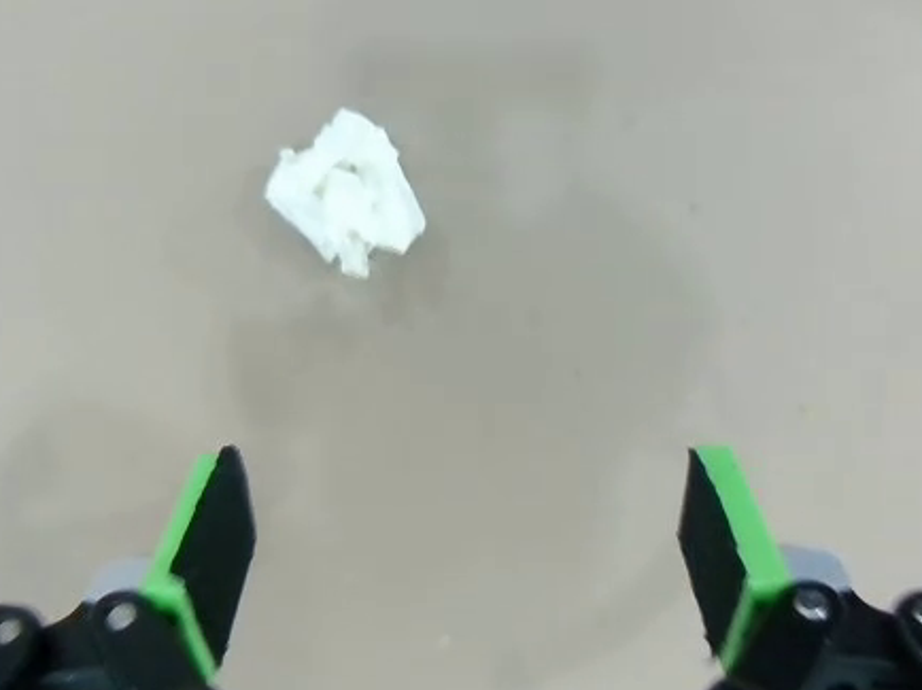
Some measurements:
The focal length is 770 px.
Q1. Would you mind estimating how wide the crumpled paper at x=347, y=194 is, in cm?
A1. about 3.9 cm

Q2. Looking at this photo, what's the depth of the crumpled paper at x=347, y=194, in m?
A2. about 0.245 m

